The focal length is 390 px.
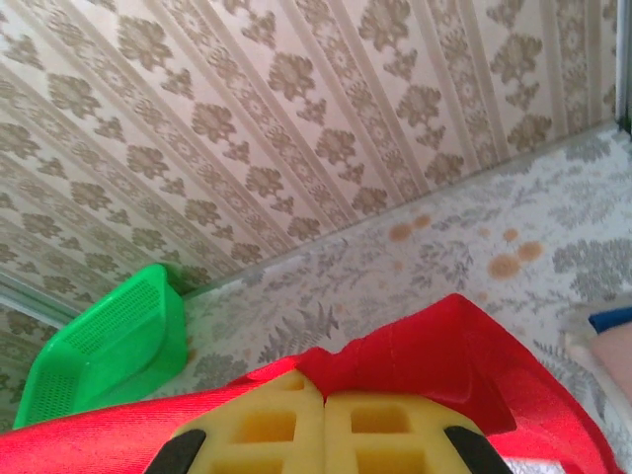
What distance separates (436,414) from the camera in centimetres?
6.7

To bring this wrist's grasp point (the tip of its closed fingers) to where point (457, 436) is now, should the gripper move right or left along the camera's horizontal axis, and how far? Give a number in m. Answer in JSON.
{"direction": "right", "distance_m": 0.021}

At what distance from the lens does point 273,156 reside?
2.084ft

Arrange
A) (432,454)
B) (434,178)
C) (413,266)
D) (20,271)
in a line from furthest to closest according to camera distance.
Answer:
(20,271) > (434,178) > (413,266) > (432,454)

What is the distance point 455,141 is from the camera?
2.053 feet

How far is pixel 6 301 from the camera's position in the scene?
0.834 m

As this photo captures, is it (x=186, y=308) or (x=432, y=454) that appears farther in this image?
(x=186, y=308)

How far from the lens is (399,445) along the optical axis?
0.192 ft

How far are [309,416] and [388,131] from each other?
58.6 cm

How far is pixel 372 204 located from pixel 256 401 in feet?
2.175

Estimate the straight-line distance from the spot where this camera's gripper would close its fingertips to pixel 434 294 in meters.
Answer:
0.496

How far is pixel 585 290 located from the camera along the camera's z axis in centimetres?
46.0

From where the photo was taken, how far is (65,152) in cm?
61.4

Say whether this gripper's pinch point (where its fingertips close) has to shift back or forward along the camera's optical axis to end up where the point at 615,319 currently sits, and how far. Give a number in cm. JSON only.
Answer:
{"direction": "forward", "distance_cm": 28.4}

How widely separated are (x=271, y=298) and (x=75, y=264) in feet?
1.457

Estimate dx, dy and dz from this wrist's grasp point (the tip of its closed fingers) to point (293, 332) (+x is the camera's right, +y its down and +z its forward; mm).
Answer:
(-43, 125, 556)

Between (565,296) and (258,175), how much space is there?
1.588ft

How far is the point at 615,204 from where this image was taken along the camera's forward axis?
19.75 inches

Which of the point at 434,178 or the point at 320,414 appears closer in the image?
the point at 320,414

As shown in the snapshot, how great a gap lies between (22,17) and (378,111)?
0.475 meters

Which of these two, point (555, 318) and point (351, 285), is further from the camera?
point (351, 285)

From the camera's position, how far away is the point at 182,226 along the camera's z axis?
0.747 m

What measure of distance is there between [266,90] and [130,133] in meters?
0.226

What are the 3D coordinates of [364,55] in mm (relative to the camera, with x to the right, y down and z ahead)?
(62, -246, 521)

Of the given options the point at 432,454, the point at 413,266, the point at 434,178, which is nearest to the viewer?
the point at 432,454

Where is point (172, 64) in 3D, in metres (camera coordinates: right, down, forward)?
(-0.199, -0.234, 0.520)

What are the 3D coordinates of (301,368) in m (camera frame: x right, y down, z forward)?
(-0.004, 0.030, 0.087)
